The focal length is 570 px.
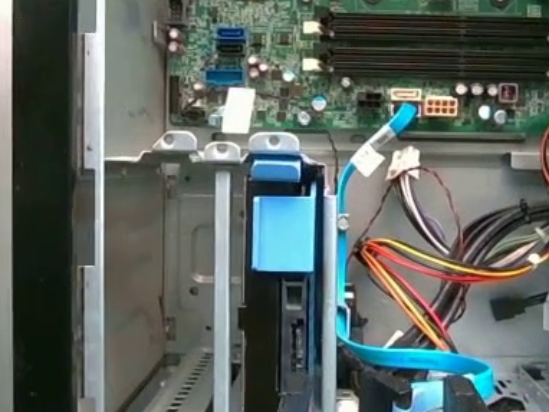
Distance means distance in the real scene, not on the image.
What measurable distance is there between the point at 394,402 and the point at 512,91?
228mm

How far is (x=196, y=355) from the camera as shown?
0.339 m

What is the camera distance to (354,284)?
340 millimetres

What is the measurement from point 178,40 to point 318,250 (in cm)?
17.8

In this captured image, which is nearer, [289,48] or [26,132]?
[26,132]

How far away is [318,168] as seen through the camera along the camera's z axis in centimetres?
20.3

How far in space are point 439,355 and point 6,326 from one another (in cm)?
27.8

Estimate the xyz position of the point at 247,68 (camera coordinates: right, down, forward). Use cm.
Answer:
(-1.5, -8.0, 33.0)

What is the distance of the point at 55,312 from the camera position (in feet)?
0.619

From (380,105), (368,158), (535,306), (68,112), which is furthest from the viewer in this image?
(535,306)

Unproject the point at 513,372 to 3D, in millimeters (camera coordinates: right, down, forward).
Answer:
(147, 102, 338)

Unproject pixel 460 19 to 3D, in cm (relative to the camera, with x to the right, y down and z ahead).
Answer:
(10.7, -10.8, 31.4)

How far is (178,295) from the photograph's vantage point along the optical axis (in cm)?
35.9

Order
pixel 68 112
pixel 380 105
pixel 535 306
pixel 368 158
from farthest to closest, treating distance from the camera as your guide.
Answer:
pixel 535 306, pixel 380 105, pixel 368 158, pixel 68 112

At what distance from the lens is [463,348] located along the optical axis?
1.136 feet

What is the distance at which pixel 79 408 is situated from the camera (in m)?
0.195

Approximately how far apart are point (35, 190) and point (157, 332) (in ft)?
0.528

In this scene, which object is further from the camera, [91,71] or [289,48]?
[289,48]

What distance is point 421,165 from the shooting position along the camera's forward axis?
0.334m

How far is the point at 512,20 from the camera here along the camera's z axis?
0.310 m

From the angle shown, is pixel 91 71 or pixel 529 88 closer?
pixel 91 71

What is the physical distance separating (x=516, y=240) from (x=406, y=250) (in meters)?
0.069

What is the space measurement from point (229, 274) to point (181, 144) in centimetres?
4.9
